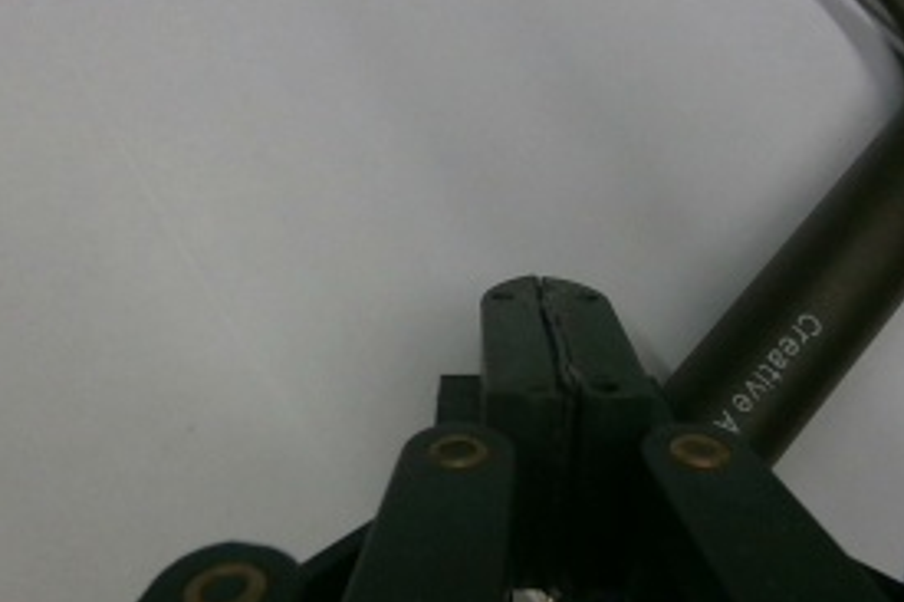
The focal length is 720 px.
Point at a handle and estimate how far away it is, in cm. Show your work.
Position in the image: (754, 383)
Edge pixels: (804, 222), (900, 302)
Apparent span = √((900 − 804)² + (302 − 222)²) = 125 px
True span ≈ 1.8 cm
Distance from the camera = focal length × true span ÷ apparent span = 720 × 1.8 ÷ 125 = 10.4 cm
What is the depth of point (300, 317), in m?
0.115
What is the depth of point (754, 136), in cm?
12.4
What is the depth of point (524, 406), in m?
0.074
